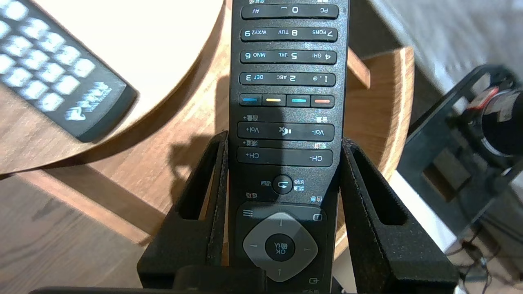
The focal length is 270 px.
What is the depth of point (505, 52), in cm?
41.5
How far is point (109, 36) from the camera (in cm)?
17.3
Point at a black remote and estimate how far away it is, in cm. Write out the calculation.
Position in the image: (289, 47)
Edges: (228, 143), (340, 147)
Size in the image = √((340 - 228)² + (147 - 143)²) = 112 px
True size ≈ 3.7 cm
Distance = focal length · true size / size in the image = 270 · 3.7 / 112 = 8.9 cm
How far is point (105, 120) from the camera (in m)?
0.169
